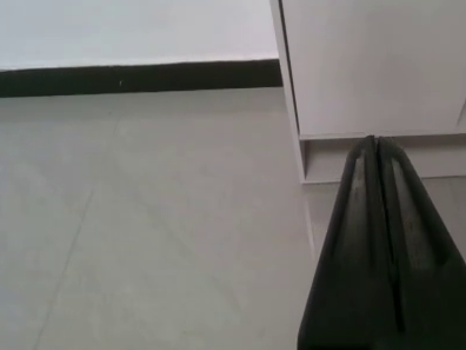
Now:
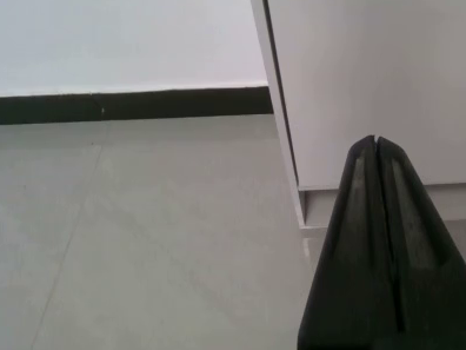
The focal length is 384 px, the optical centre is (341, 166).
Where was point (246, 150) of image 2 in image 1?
[252, 118]
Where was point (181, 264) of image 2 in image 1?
[194, 215]
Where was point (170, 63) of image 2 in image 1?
[183, 36]
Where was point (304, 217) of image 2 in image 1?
[304, 171]
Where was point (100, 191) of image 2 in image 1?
[119, 153]
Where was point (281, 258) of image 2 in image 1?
[285, 210]
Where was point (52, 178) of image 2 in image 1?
[74, 143]
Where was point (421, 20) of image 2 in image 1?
out of view
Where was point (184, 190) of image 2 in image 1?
[195, 152]
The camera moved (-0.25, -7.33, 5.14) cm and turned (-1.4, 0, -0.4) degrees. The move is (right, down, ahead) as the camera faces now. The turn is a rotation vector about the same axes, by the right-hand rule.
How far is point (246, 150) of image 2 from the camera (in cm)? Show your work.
Same point in image 1: (252, 118)
Lens distortion: small
Corrected for the turn = (252, 118) rotated by (1.4, 0, 0.4) degrees = (252, 108)
Shift in y = 108 - 150 = -42 px
Pixels from centre = 108 - 166 = -58 px
Depth = (focal length × move down - pixels from centre × move ahead) / shift = (384 × (-7.33) - (-58) × 5.14) / (-42) = (-2814.72 - (-298.12)) / (-42) = -2516.6 / (-42) = 59.9 cm
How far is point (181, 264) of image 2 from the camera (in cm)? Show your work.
Same point in image 1: (194, 215)
Lens distortion: small
Corrected for the turn = (194, 215) rotated by (1.4, 0, 0.4) degrees = (194, 204)
Shift in y = 204 - 264 = -60 px
Pixels from centre = 204 - 166 = 38 px
Depth = (focal length × move down - pixels from centre × move ahead) / shift = (384 × (-7.33) - 38 × 5.14) / (-60) = (-2814.72 - 195.32) / (-60) = -3010.04 / (-60) = 50.2 cm
